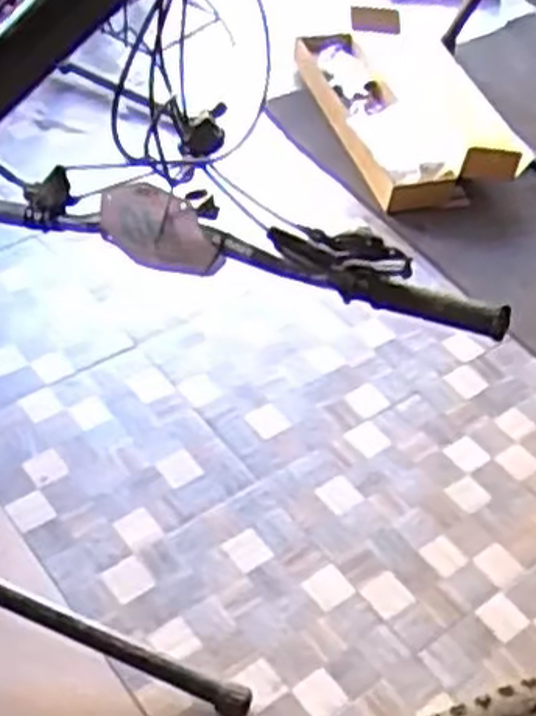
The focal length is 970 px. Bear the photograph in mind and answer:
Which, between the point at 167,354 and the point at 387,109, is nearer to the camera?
the point at 167,354

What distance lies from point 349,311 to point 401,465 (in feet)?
1.20

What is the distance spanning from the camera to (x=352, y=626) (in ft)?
5.08

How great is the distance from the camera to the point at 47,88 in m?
2.37

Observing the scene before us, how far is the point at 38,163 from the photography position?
225.7cm

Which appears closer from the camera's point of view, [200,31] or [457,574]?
[457,574]

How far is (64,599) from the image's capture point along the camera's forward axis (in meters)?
1.52

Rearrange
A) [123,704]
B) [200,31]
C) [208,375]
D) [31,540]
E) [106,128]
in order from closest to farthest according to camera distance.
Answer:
[123,704] → [31,540] → [208,375] → [106,128] → [200,31]

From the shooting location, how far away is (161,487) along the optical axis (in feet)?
5.53

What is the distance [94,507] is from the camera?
1.65 meters

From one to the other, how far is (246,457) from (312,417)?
0.16 meters

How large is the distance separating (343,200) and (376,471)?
0.86m

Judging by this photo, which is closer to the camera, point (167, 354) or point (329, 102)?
point (167, 354)

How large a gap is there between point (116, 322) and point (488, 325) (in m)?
1.20

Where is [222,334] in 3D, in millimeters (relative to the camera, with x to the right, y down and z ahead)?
(-93, -47, 1959)

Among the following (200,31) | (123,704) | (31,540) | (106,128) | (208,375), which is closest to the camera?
(123,704)

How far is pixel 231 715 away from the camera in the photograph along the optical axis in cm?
142.2

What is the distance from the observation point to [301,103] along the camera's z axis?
2517mm

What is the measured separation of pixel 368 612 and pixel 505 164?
1070mm

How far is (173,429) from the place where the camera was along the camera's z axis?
1.77m

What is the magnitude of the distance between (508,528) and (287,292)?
0.64m

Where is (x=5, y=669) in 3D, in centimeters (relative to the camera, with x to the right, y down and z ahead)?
(-39.8, 47.2, 145.2)

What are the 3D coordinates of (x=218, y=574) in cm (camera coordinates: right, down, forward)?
(-8.1, 35.5, 158.5)
